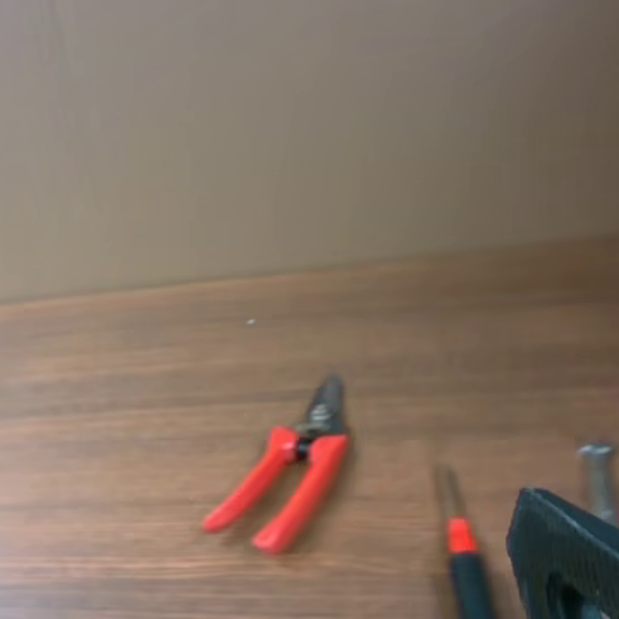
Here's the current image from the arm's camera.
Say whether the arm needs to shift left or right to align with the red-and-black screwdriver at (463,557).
The answer is right.
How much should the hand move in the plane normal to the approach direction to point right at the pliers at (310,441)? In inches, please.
Aligning the claw with the pliers at (310,441) in the gripper's own frame takes 1.8 in right and 6.3 in down.
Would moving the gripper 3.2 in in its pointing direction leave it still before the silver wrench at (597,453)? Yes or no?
yes
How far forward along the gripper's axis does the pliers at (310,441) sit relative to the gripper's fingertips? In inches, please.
8.9 in ahead.
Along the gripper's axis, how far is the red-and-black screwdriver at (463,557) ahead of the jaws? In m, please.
Close to 0.123 m.
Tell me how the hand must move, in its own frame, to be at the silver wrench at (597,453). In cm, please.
The gripper should go 21.2 cm right, 14.4 cm down and 19.3 cm forward.
